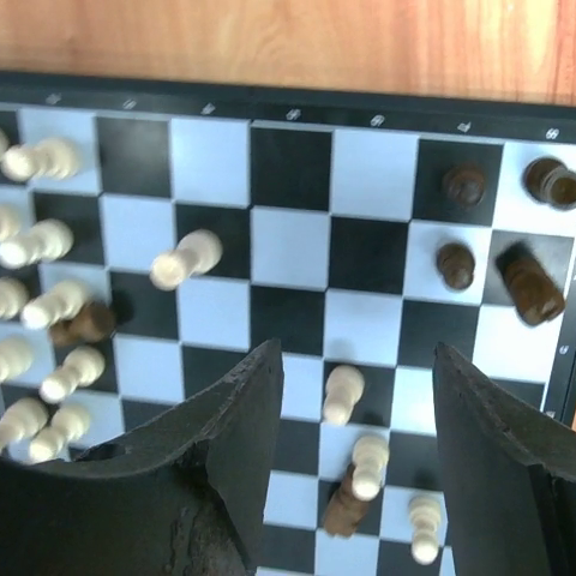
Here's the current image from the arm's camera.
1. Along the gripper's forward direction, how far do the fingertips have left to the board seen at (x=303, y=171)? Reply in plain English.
8.3 cm along the approach axis.
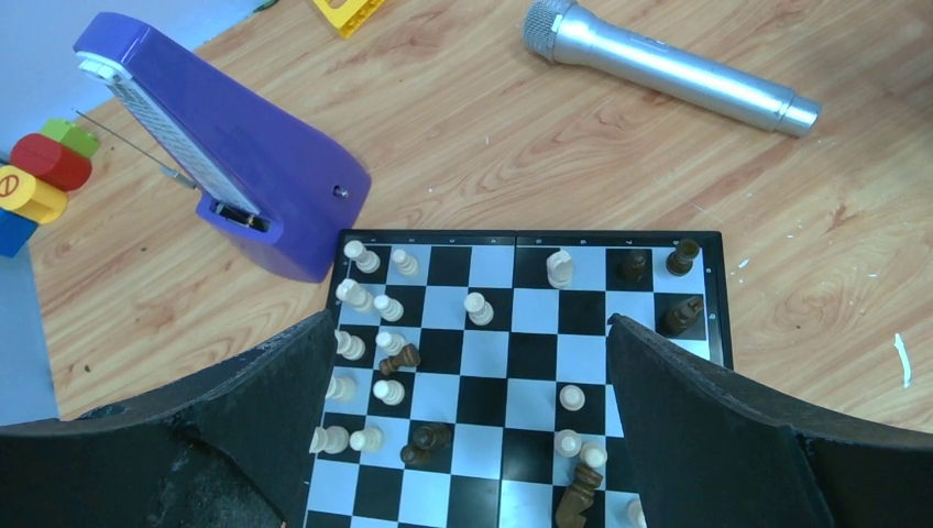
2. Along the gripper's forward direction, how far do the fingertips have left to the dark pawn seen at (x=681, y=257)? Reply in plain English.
11.6 cm along the approach axis.
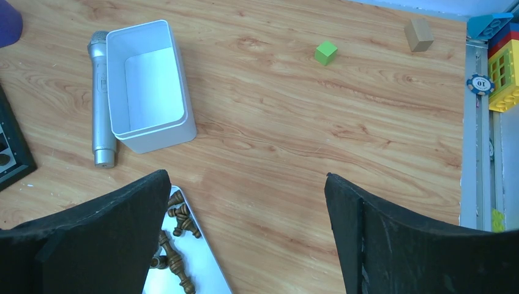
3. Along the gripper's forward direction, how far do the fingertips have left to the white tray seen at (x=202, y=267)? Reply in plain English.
0.9 cm along the approach axis.
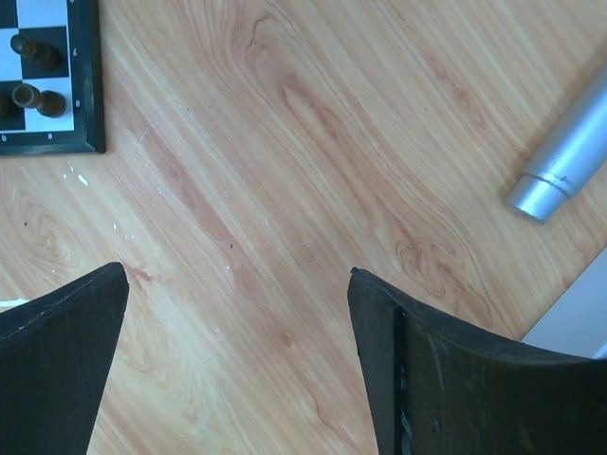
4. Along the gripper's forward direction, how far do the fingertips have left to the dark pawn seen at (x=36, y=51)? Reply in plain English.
15.1 cm along the approach axis.
